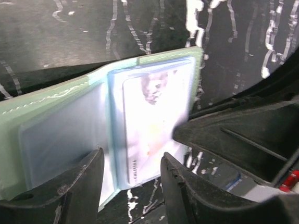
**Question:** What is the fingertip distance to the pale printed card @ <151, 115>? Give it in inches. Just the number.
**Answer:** 1.3

